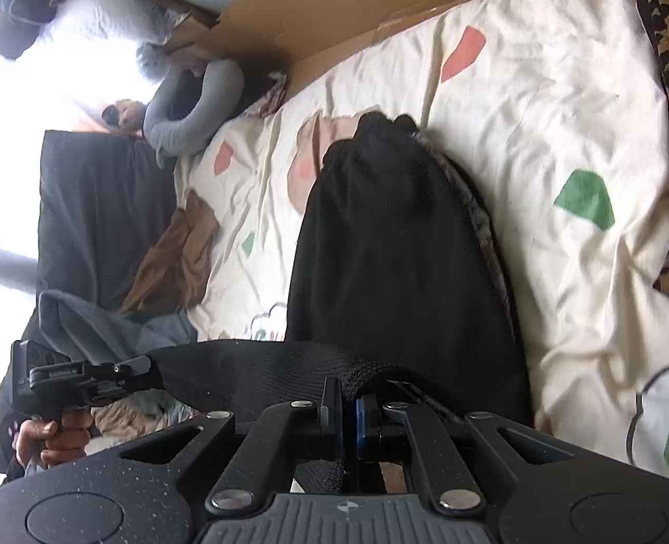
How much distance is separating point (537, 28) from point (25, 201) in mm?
1220

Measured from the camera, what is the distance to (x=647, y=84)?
19.2 centimetres

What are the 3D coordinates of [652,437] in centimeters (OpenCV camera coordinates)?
(18.1, 9.1, 15.1)

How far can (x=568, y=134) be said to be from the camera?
25.7 cm

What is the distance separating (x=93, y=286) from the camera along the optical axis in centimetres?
88.0

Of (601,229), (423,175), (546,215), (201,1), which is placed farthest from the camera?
(201,1)

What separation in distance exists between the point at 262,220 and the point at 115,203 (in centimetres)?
52.0

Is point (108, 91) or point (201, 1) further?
point (108, 91)

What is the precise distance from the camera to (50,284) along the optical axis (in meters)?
0.84

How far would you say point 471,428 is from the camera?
82 mm

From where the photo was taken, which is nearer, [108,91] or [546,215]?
[546,215]

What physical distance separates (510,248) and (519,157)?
3.23 inches

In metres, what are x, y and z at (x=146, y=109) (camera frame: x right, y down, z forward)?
(-0.503, -0.439, 0.889)

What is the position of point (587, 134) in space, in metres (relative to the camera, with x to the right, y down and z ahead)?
(0.194, -0.110, 0.241)

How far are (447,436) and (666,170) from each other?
0.24m

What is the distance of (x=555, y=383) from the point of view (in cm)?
21.8

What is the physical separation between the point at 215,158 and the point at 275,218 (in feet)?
0.98

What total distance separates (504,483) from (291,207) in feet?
1.80

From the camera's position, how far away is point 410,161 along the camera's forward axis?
0.32 meters

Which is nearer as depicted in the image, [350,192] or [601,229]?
[601,229]

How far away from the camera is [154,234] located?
0.93 meters

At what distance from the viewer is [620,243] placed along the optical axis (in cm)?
20.4

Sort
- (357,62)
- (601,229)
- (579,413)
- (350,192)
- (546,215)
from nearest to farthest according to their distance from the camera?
(579,413) → (601,229) → (546,215) → (350,192) → (357,62)
